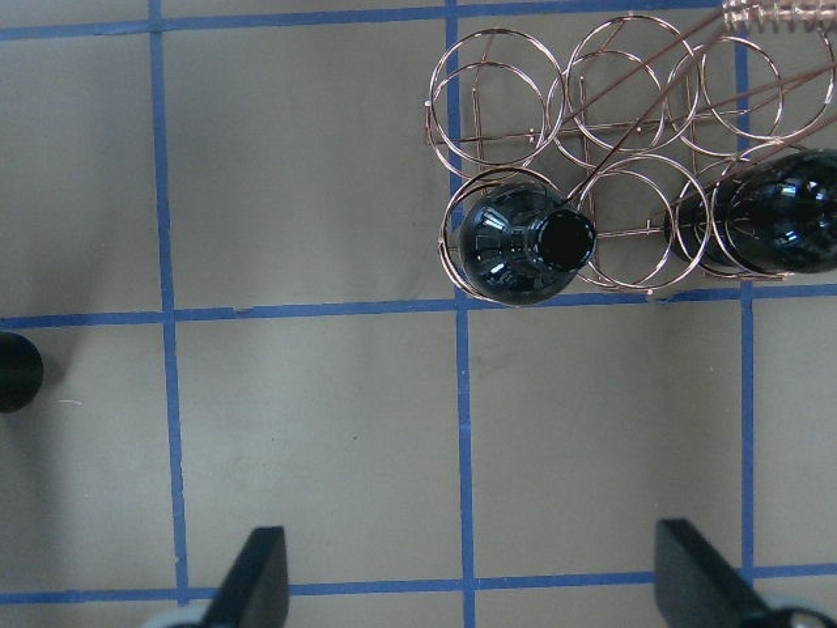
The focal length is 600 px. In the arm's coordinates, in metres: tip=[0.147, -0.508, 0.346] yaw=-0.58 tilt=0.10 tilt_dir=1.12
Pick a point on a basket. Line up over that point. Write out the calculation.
Basket: at (525, 92)
Going straight down, the gripper lands at: (443, 386)
Offset right in the picture ≈ 0.069 m
Offset up in the picture ≈ 0.241 m
Picture right, in the arm's axes = (cos(yaw), sin(yaw)) = (cos(-0.58), sin(-0.58)) = (0.836, -0.548)
Picture up, in the arm's axes = (-sin(yaw), cos(yaw)) = (0.548, 0.836)
Move = offset right × picture right + offset up × picture up = 0.069 × (0.836, -0.548) + 0.241 × (0.548, 0.836) = (0.190, 0.164) m
Goal = tip + move = (0.147, -0.508) + (0.190, 0.164) = (0.337, -0.344) m
Length of the move = √(0.190² + 0.164²) = 0.251 m
Already lined up (within 0.02 m)? 0.251 ≥ 0.02, so no
